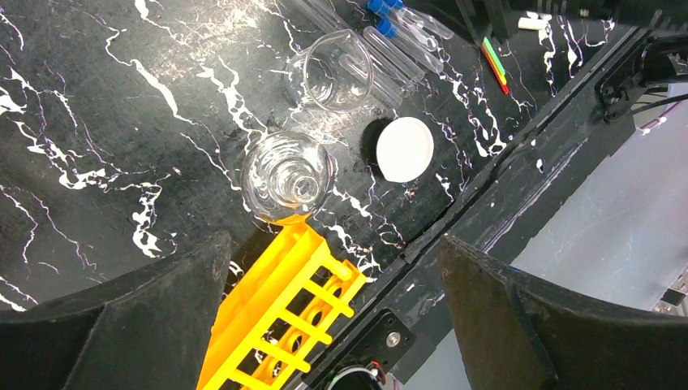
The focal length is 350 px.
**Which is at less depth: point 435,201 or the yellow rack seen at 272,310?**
the yellow rack seen at 272,310

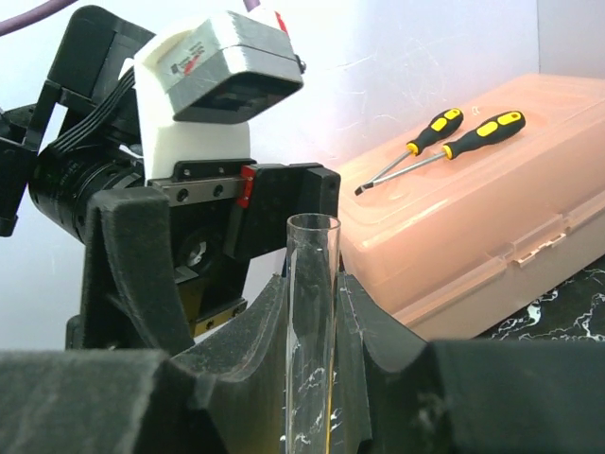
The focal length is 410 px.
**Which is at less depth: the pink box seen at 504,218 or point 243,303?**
point 243,303

